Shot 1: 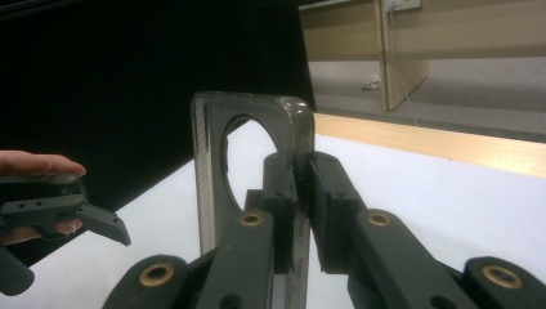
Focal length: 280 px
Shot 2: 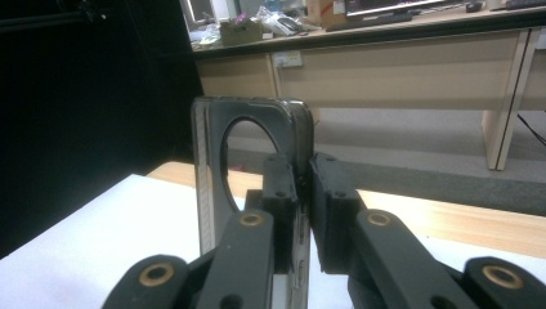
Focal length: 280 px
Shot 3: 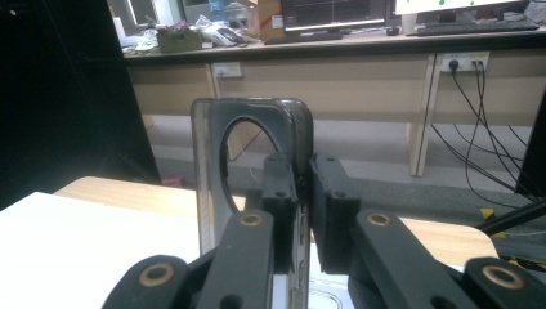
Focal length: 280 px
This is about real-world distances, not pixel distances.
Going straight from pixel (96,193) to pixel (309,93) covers 1285 mm.
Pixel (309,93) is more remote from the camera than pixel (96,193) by 1056 mm.
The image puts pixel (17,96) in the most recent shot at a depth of 1147 mm.
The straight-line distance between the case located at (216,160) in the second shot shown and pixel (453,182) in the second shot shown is 1651 mm.
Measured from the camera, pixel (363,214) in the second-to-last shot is 72 mm away.
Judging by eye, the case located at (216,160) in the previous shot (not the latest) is 153 mm from the camera.
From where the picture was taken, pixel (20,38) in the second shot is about 1003 mm away.
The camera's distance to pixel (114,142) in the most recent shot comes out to 1477 mm.
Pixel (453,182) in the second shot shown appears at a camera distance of 1467 mm.
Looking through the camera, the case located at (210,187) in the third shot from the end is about 162 mm away.
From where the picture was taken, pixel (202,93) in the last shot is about 1820 mm away.
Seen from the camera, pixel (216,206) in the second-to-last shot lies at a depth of 161 mm.
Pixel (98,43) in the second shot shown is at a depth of 1272 mm.
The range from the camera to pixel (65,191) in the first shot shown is 208 mm.
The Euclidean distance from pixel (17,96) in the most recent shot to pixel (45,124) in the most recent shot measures 160 mm.
